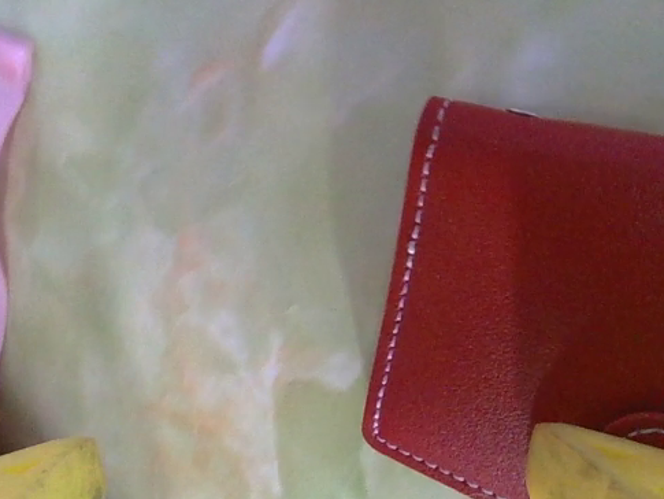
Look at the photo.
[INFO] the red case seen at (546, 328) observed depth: 10 cm.
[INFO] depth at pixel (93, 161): 15 cm.
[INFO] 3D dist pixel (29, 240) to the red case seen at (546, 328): 16 cm.
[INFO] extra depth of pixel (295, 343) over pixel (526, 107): 3 cm.
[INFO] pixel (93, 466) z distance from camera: 9 cm.
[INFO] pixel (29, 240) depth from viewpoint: 17 cm.
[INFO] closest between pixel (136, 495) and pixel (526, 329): Pixel (526, 329).
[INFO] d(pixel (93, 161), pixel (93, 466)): 9 cm.
